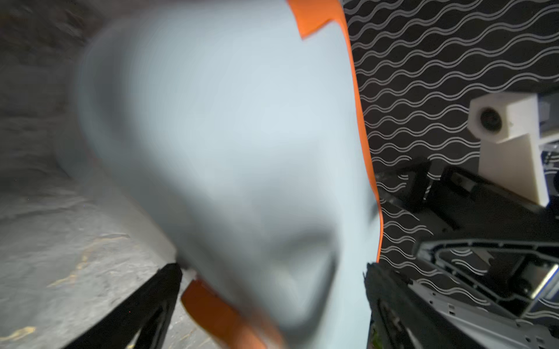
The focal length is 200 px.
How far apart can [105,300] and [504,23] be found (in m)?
0.85

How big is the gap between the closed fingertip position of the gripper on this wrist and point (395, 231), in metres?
0.71

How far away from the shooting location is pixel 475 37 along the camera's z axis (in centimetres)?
49.4

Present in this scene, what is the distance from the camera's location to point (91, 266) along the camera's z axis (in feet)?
0.46

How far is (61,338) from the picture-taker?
5.04 inches

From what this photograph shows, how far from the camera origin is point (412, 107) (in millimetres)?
589

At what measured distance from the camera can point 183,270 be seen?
9.4cm

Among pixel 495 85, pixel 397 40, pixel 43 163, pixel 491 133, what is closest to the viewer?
pixel 43 163

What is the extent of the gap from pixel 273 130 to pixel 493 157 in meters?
0.23

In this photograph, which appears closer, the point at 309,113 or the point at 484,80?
the point at 309,113

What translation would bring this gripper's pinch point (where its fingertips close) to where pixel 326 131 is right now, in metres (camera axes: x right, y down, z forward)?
(0.022, -0.064, -0.011)

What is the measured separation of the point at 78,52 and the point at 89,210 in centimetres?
10.6

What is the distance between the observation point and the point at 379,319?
85 mm

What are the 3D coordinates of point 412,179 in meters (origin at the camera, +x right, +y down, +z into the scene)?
(0.180, 0.017, 0.255)

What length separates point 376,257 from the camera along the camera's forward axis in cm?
18.1

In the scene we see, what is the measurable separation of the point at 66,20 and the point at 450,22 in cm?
76.8

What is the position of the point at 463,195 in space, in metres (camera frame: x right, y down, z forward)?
(0.207, 0.031, 0.214)

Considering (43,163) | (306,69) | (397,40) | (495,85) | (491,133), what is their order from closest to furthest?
(306,69), (43,163), (491,133), (495,85), (397,40)

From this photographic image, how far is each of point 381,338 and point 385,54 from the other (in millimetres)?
731

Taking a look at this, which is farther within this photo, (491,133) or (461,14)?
(461,14)

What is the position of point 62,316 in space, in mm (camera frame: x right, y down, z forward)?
(-140, 94, 129)

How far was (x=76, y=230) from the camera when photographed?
13.5cm

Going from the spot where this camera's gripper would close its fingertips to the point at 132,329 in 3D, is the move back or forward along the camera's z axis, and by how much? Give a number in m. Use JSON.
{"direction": "back", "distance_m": 0.030}

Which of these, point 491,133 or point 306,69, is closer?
point 306,69

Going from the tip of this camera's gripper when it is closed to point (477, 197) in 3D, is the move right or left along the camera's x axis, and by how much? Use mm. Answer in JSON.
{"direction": "right", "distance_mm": 207}

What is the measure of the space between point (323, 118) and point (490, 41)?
70.0cm

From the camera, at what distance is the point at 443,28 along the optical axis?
52.8 cm
